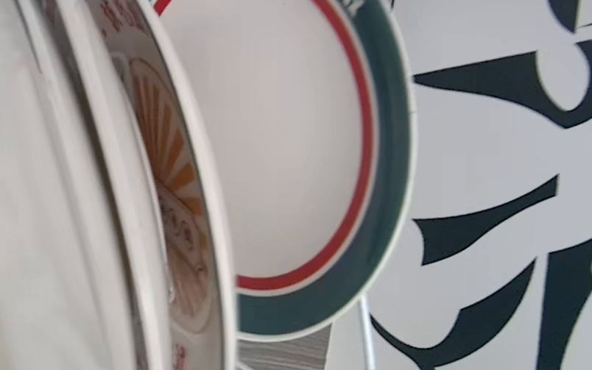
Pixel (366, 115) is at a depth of 18.9 centimeters.
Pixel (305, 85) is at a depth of 19.4 centimeters.
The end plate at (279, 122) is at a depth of 19.8 centimeters.
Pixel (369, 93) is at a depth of 18.8 centimeters.
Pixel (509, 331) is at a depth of 46.3 centimeters.
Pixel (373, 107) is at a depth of 18.9 centimeters.
